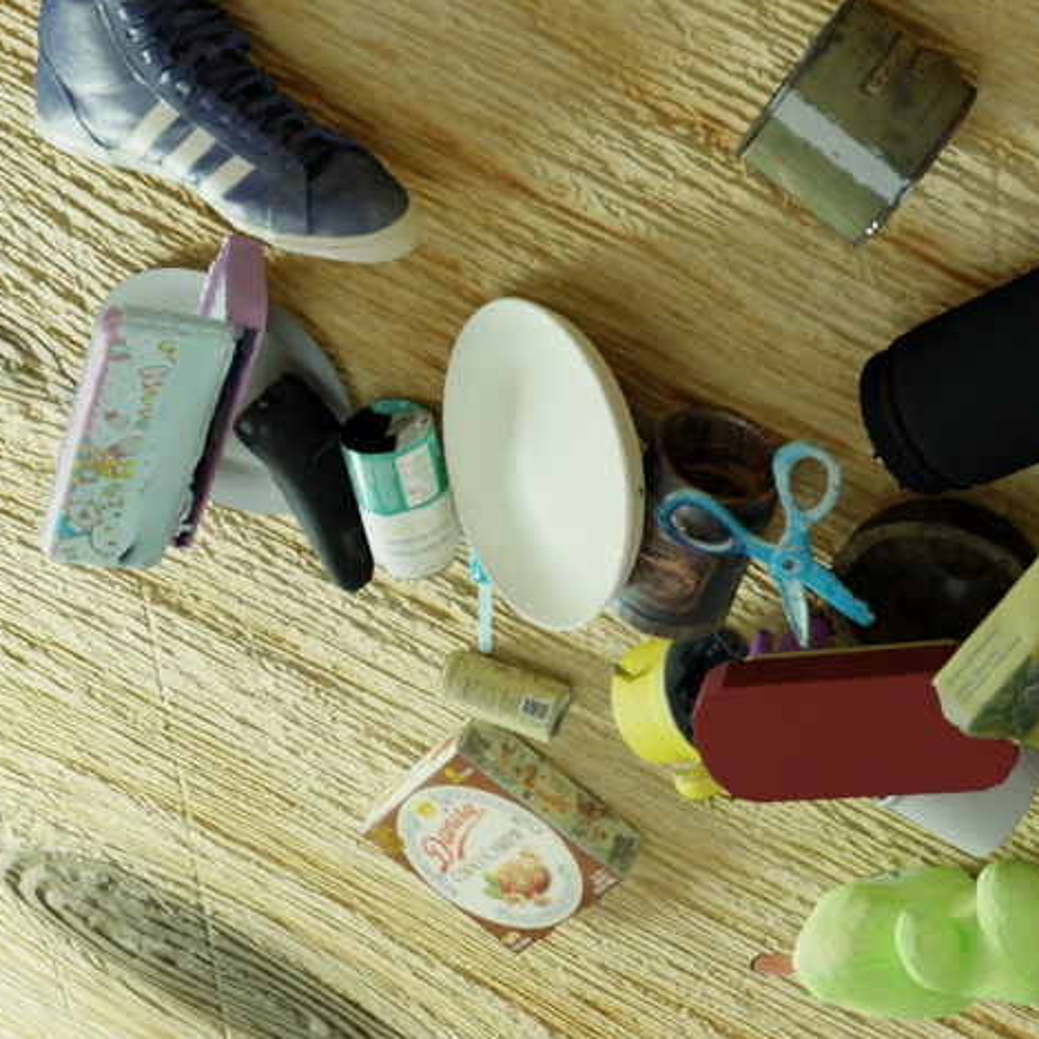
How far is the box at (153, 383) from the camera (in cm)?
115.7
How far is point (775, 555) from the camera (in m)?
1.05
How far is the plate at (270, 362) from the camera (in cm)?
122.7
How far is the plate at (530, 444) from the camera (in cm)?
110.5
